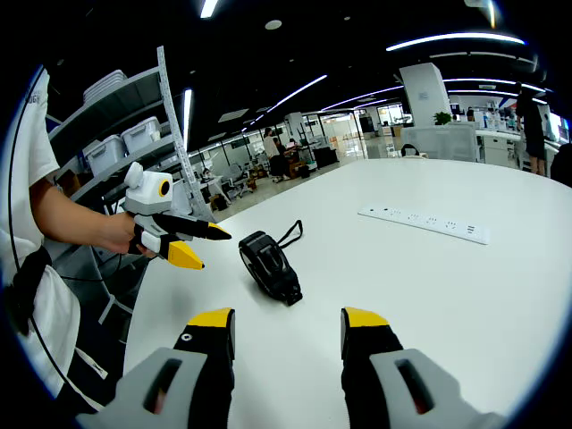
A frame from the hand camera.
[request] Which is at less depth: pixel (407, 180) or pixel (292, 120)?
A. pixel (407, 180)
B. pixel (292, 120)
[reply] A
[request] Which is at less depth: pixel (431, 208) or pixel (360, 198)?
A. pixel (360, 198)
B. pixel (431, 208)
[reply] B
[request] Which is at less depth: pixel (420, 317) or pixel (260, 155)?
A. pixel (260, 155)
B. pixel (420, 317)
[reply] B
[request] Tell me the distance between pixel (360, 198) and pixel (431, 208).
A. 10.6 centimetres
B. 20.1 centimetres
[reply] B
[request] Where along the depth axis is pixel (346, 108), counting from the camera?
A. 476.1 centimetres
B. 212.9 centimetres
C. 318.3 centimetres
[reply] A
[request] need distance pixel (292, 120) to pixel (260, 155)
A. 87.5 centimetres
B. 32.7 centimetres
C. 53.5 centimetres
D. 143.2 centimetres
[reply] D
